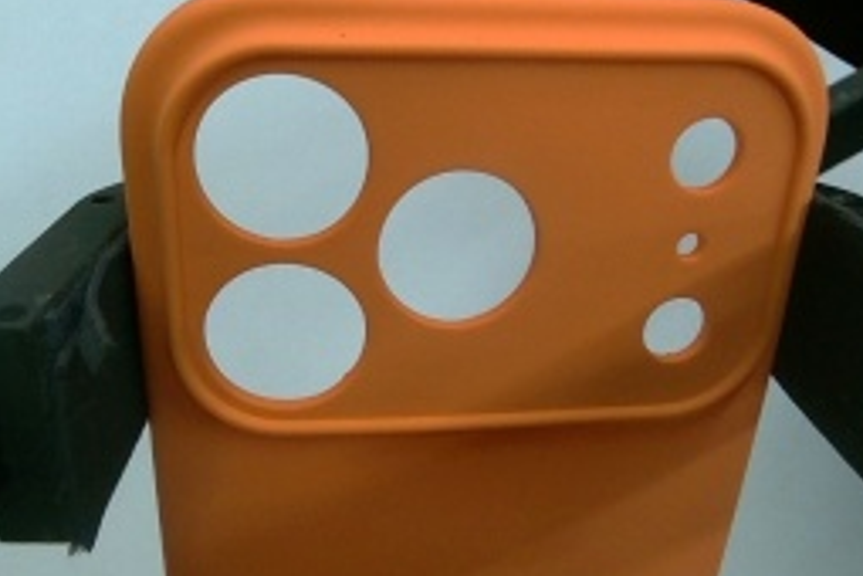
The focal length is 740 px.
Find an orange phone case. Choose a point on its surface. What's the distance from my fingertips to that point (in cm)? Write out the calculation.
Where the fingertips would meet: pixel (450, 219), depth ≈ 11.2 cm
Orange phone case: pixel (489, 411), depth ≈ 7.7 cm
Ahead = object depth - fingertip depth = 7.7 - 11.2 = -3.5 cm
Right of the fingertips ≈ 0.1 cm
Down from the fingertips ≈ 2.0 cm
Straight-line distance = √(ahead² + right² + down²) = √((-3.5)² + 0.1² + 2.0²) = 4.0 cm
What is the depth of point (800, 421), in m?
0.288
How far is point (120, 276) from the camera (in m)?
0.078
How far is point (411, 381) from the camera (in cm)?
7.4
